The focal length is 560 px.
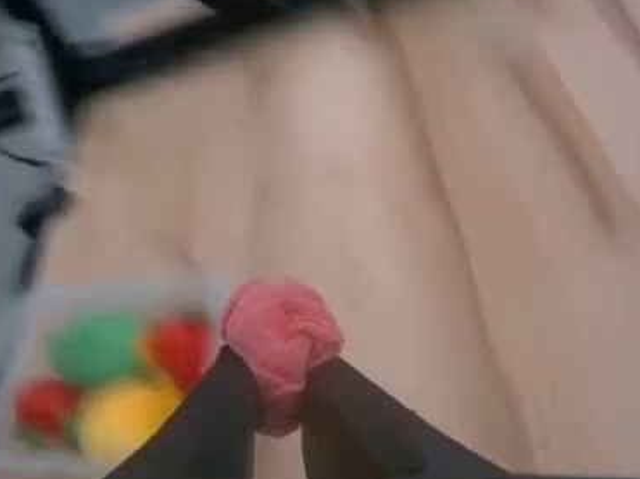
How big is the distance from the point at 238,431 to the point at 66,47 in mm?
619

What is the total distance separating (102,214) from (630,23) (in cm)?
41.6

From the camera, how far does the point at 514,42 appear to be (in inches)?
17.68

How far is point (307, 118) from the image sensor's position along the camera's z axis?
464 mm

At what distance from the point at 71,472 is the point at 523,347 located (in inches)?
10.43

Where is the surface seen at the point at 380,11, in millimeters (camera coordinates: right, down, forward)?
(51, -204, 526)

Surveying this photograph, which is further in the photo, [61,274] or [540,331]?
[61,274]

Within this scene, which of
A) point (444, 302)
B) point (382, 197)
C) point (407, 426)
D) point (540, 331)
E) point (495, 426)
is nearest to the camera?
point (407, 426)

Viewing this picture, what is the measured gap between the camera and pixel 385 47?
0.492 m

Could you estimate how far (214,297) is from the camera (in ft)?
1.182

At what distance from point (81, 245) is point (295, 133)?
20.0cm

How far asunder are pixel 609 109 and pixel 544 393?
19.8 cm

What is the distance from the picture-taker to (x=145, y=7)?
2.131ft

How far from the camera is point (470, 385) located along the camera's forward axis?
294 millimetres

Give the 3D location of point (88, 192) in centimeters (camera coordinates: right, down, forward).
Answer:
(-21.2, -4.4, 49.0)

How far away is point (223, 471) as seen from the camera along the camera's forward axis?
5.8cm

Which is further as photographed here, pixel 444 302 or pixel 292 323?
pixel 444 302

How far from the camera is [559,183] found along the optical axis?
360mm

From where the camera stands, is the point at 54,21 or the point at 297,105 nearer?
the point at 297,105

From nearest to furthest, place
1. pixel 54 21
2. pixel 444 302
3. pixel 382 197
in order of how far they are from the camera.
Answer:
pixel 444 302 < pixel 382 197 < pixel 54 21

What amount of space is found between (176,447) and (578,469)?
24.8cm

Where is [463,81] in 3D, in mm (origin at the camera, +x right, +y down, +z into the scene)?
(101, -115, 438)

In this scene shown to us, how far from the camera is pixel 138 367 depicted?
0.996ft
